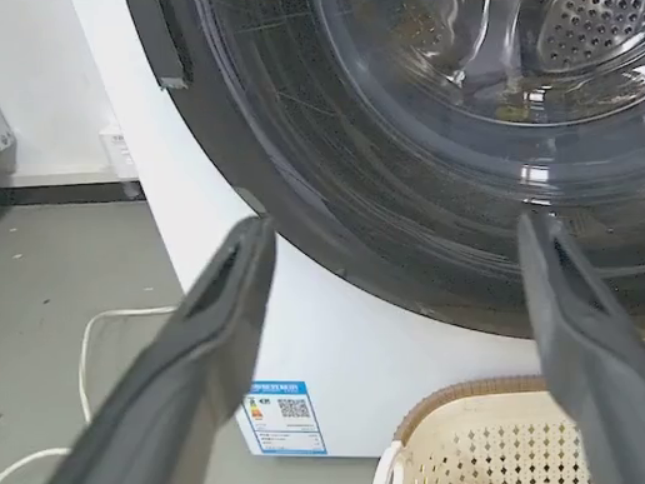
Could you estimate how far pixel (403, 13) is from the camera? Around 373 mm.
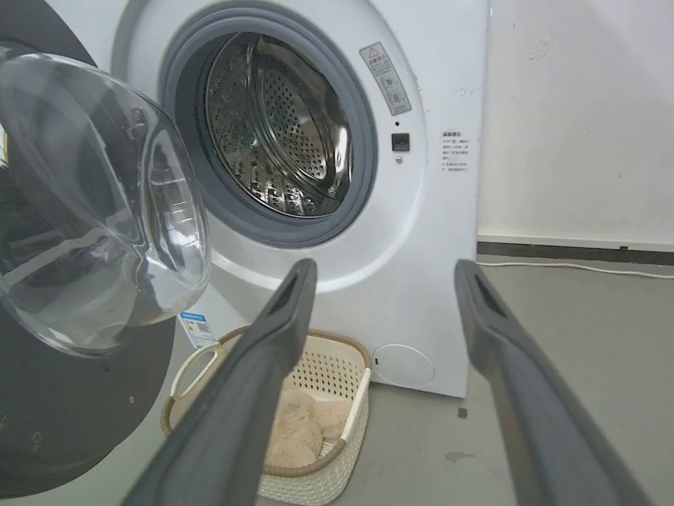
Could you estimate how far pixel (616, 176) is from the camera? Around 776 mm.
